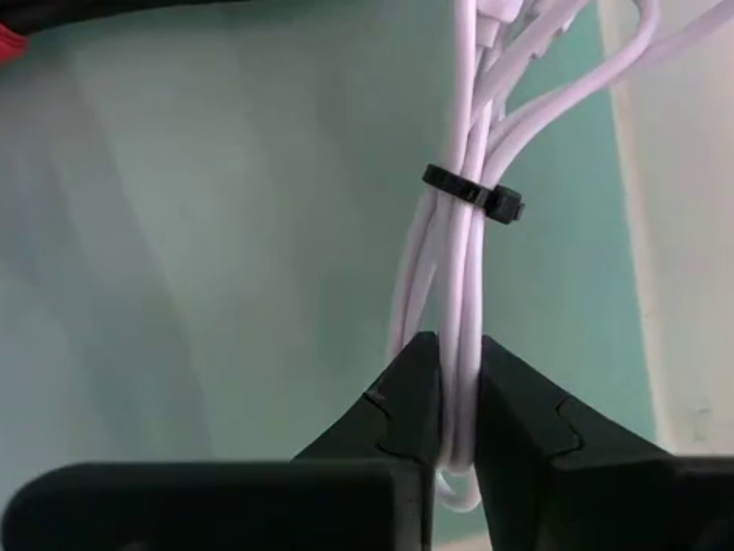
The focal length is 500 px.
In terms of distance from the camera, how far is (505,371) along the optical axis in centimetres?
8.3

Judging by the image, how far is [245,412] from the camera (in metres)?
0.127

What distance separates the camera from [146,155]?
0.119 meters

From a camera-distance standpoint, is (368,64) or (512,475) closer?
(512,475)

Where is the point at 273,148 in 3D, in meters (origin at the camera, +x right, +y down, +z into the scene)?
(-0.021, -0.030, 0.121)

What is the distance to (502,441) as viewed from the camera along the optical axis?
74mm

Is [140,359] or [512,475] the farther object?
[140,359]

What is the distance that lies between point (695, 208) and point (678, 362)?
4.4 cm

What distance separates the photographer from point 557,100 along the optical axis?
95mm

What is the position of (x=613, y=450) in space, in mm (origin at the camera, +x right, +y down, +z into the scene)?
(29, 21, 57)

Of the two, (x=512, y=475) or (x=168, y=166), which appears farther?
(x=168, y=166)

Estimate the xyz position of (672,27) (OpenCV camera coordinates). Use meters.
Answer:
(0.080, -0.065, 0.124)

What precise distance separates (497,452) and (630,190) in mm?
88

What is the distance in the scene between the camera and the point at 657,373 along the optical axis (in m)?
0.136

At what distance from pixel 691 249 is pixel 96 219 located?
0.152m

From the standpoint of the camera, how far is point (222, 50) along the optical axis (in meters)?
0.117

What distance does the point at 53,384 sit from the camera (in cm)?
12.3

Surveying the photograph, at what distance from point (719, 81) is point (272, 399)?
0.475ft

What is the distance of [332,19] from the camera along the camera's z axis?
0.389 feet

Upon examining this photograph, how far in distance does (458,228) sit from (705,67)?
0.313 ft
